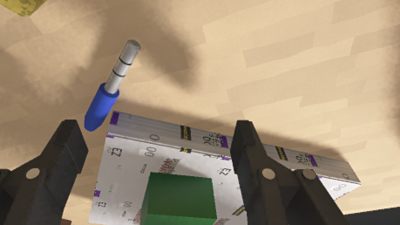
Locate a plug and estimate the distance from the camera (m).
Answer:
[110,88], 0.112 m

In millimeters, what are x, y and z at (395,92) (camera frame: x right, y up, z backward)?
(106, 11, -142)

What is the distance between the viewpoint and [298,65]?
0.123 m

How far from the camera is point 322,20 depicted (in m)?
0.107

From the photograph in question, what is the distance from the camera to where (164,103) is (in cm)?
13.2

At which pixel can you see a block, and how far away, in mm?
(176, 210), 135 mm

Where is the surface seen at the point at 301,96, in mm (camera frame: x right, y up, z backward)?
(55, 9, -138)

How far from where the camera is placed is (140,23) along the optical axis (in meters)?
0.099

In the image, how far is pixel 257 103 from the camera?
139mm

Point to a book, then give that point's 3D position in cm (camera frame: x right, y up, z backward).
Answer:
(189, 157), at (-0.7, -2.6, -13.9)

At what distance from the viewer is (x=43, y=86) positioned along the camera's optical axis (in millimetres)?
117

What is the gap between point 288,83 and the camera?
0.130 meters

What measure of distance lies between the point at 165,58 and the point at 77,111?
0.062m

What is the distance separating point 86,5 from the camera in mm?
92
